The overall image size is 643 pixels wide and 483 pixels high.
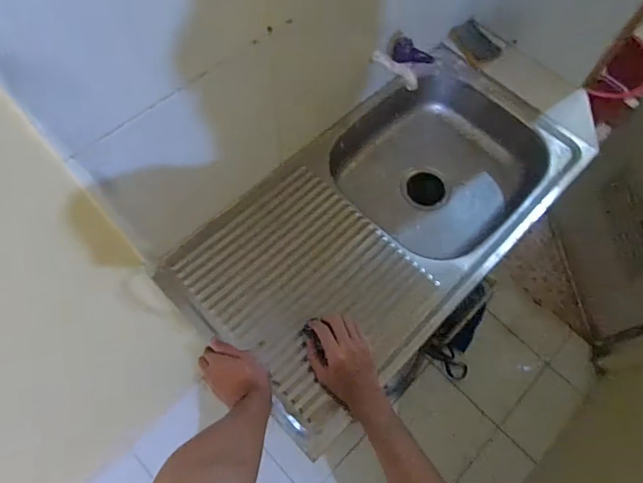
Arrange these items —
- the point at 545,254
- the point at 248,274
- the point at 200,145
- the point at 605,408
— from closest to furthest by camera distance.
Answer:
1. the point at 200,145
2. the point at 248,274
3. the point at 605,408
4. the point at 545,254

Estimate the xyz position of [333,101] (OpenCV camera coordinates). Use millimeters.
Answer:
(23, -259, 821)

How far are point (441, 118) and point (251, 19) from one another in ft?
1.820

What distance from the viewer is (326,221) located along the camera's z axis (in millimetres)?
797

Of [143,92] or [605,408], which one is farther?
[605,408]

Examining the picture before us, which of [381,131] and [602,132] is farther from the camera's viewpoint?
[602,132]

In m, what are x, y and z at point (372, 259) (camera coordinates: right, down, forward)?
(0.089, 0.032, 0.767)

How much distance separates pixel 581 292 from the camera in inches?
64.82

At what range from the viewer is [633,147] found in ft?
4.414

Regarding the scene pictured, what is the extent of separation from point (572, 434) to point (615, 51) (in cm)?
145.8

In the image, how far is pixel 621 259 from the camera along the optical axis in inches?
57.50

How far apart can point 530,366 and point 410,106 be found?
1.063m

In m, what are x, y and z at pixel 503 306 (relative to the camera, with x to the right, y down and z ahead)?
(0.657, 0.234, 1.601)

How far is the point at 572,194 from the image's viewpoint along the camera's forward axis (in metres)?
1.586

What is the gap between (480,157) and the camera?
3.123 ft

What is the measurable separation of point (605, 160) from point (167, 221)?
145.4cm

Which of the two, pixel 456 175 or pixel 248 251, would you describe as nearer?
pixel 248 251

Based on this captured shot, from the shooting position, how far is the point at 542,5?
883 mm

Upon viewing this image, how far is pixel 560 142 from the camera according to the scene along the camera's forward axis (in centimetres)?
88.1

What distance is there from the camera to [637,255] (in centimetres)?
140.1

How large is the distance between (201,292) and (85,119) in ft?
1.105

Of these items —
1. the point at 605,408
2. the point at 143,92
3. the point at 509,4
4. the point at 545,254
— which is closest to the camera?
the point at 143,92

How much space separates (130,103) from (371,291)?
1.509 ft
